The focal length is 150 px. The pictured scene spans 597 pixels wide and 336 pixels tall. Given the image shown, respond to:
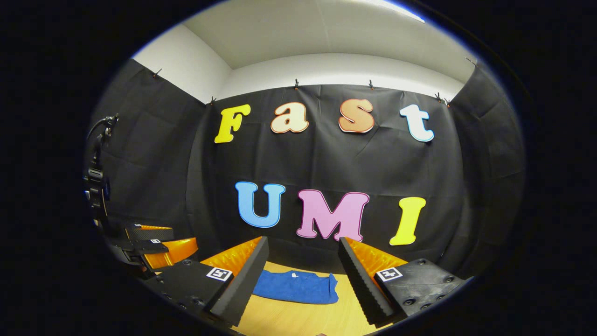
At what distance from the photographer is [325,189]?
2.324 ft

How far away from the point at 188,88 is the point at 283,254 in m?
1.828

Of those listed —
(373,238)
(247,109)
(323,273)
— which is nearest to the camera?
(373,238)

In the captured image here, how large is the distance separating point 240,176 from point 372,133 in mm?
801

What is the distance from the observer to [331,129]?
2.333 ft

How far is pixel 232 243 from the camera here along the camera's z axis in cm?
91.5

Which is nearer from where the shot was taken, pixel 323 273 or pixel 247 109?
pixel 323 273

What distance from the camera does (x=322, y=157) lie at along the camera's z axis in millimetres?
716

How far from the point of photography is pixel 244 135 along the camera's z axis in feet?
2.889

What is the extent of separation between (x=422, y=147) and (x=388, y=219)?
0.444 m

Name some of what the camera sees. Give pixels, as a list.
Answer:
- garment (296, 287)
- mount (95, 177)
- table (302, 319)

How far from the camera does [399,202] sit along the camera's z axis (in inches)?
22.96

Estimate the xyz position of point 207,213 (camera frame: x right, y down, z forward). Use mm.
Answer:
(-710, 360, 953)

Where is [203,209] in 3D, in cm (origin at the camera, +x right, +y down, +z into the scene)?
(-73.2, 32.2, 92.6)

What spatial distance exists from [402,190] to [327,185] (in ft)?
1.241

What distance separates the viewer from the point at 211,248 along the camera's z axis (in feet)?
2.923

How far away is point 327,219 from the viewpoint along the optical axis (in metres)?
0.694

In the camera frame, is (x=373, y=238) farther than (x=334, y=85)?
No
